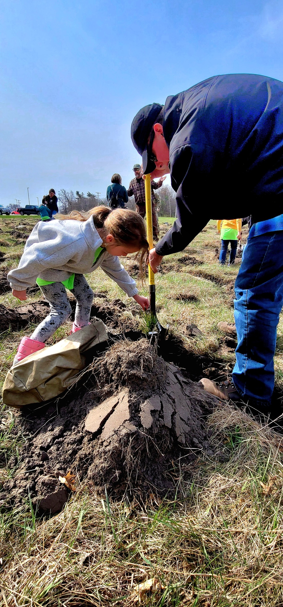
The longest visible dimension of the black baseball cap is 24 cm.
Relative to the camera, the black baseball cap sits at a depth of 119 cm.
